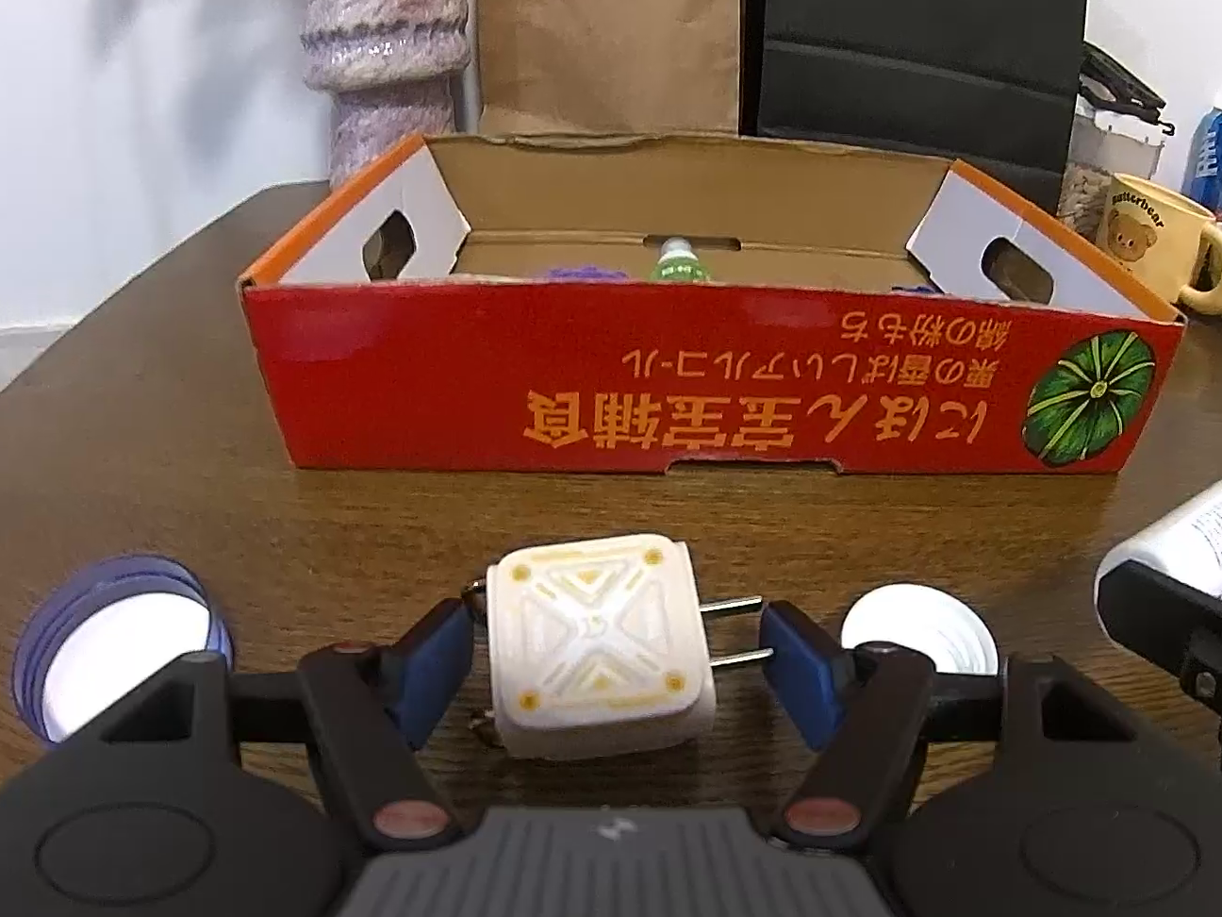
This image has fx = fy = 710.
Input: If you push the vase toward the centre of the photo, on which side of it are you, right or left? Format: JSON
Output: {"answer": "left"}
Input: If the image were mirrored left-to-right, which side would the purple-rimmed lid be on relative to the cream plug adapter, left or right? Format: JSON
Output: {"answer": "right"}
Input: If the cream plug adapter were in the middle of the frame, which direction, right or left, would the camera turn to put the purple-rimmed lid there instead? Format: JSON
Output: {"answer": "left"}
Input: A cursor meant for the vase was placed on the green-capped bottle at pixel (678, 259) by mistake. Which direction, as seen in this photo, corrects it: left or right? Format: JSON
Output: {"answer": "left"}
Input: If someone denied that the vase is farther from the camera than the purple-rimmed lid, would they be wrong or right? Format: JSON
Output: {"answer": "wrong"}
